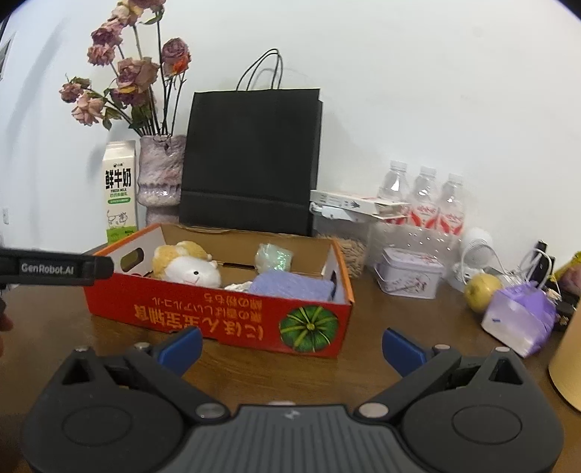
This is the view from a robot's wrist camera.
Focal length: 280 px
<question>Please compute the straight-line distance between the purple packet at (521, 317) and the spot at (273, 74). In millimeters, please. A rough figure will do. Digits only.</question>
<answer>645</answer>
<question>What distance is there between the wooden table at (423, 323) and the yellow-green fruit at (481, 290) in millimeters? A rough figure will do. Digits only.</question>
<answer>131</answer>
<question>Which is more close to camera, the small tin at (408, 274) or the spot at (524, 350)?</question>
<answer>spot at (524, 350)</answer>
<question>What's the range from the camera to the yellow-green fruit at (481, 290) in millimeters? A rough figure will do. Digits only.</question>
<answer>378</answer>
